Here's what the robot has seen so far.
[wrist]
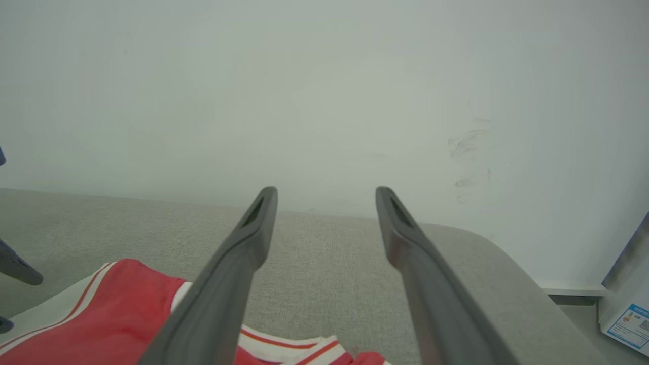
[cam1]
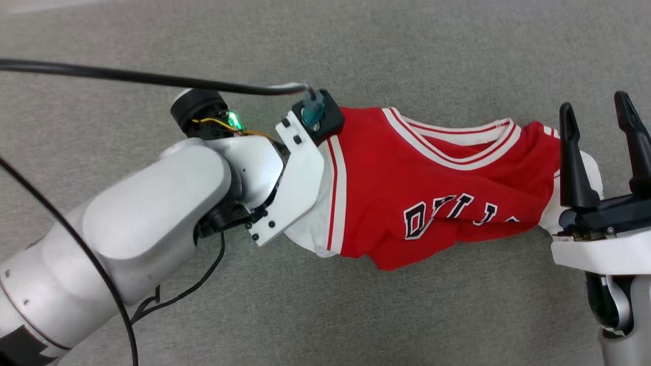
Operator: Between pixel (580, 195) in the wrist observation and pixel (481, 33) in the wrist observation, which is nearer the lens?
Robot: pixel (481, 33) in the wrist observation
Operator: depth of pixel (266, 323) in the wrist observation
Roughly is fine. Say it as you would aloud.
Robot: two hundred twenty-nine millimetres
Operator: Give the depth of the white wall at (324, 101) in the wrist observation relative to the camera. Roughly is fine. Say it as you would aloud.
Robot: five hundred eighteen millimetres
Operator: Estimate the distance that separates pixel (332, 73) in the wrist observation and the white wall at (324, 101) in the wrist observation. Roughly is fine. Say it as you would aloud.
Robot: fifty-six millimetres
